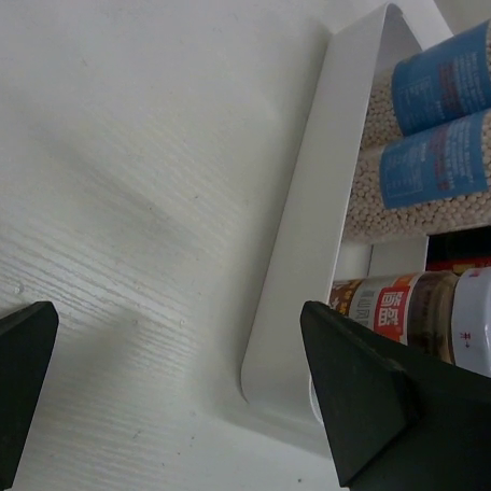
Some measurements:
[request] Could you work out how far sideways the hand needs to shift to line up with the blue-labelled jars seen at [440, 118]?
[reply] 14.8 cm right
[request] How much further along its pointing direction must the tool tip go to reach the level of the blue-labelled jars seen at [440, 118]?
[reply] 13.3 cm
